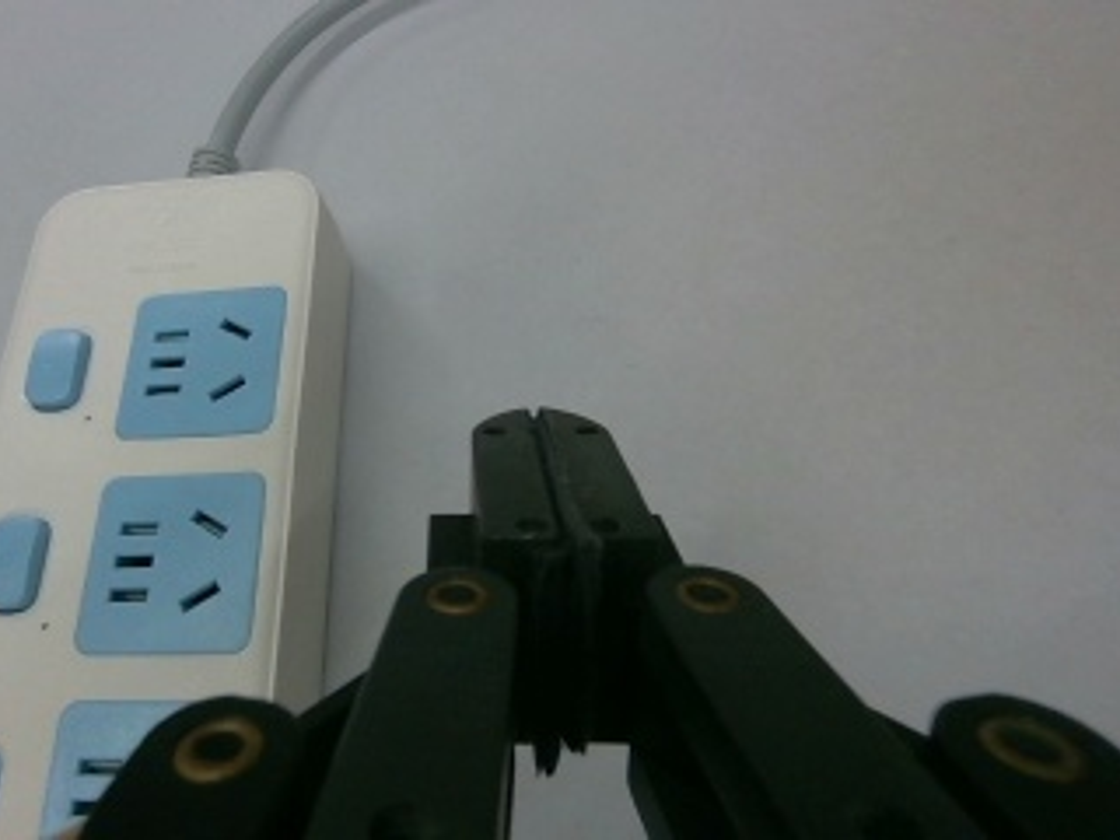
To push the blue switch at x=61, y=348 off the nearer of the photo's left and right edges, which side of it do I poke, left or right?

right

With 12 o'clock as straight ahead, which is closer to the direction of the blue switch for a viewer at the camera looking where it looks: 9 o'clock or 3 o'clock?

9 o'clock

